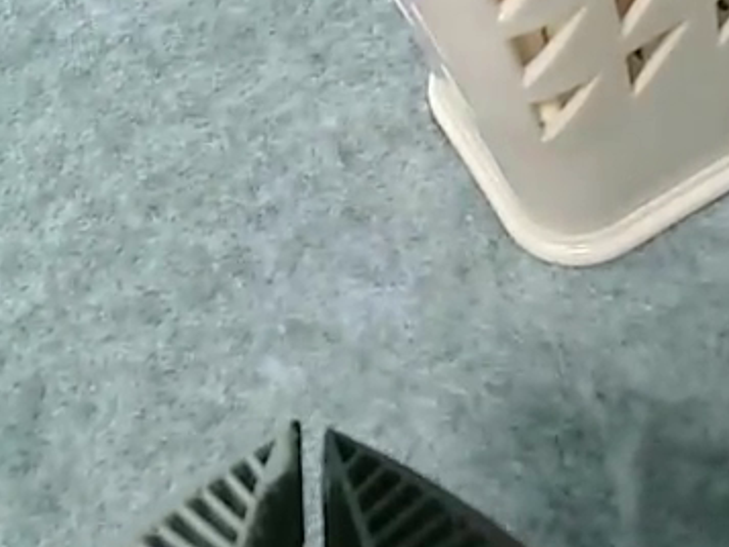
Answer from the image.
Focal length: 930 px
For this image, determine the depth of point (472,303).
17.2 cm
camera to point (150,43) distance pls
23.3 cm
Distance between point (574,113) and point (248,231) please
8.4 cm
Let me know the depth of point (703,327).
15.6 cm
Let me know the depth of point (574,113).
13.5 cm
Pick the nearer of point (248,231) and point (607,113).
Point (607,113)
